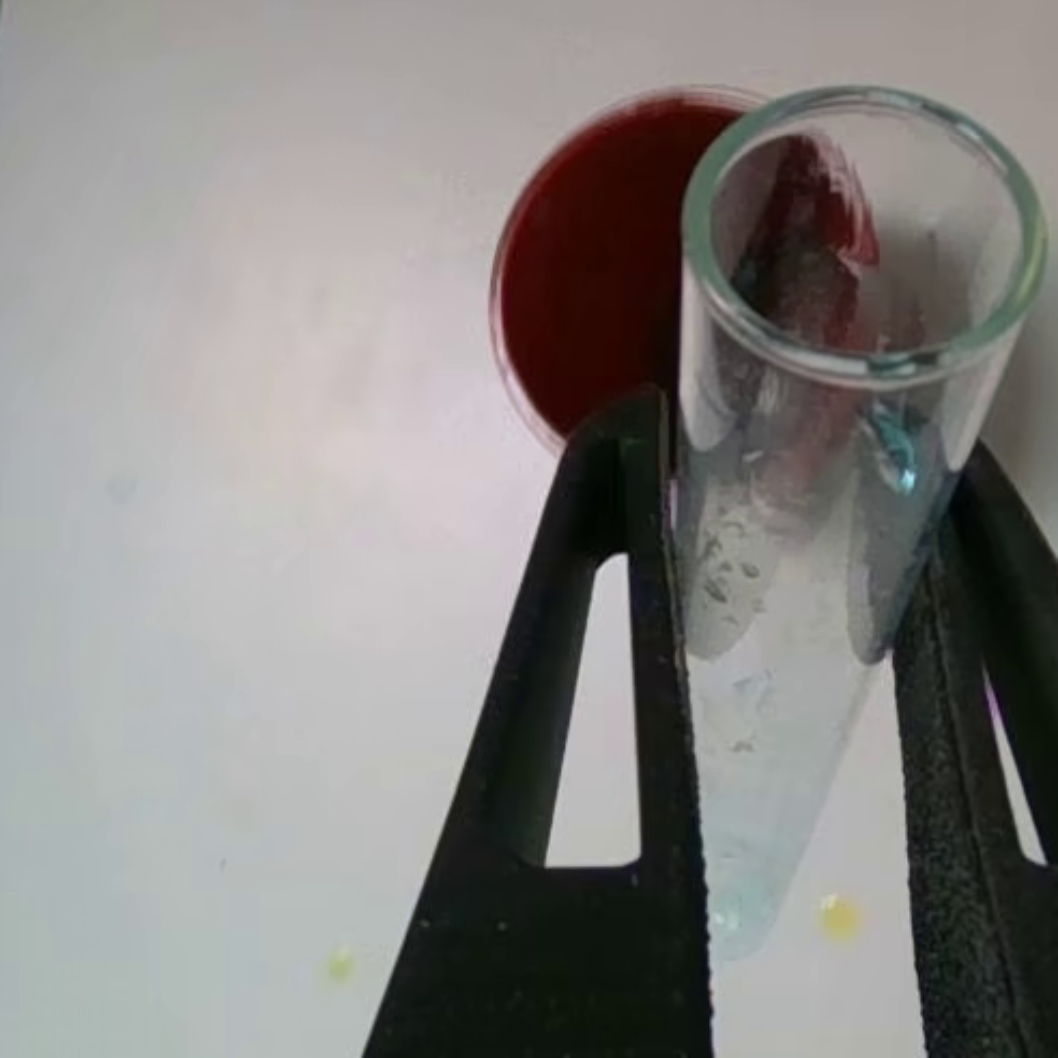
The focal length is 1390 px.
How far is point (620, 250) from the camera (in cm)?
31.2
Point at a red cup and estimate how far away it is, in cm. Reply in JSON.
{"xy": [592, 235], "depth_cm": 30.4}
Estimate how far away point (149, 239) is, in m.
0.426
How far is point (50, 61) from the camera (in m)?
0.441
